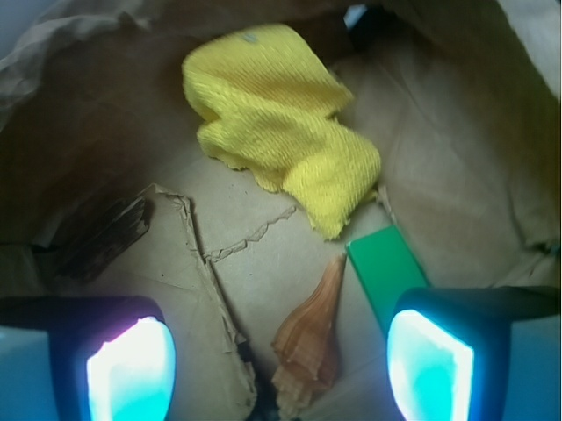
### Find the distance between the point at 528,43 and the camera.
about 68 millimeters

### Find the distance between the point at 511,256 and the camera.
about 142 millimeters

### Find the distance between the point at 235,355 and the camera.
about 150 millimeters

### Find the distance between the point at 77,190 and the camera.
about 173 millimeters

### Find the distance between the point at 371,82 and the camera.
about 173 millimeters

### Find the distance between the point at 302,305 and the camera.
about 154 millimeters

